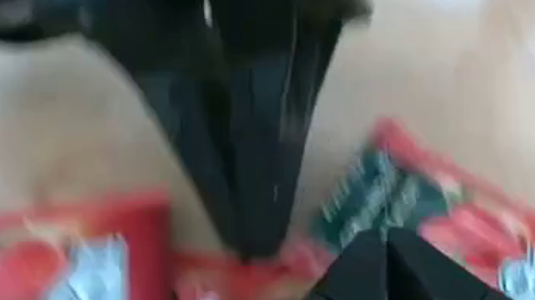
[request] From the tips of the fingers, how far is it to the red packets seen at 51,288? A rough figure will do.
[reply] 8 cm
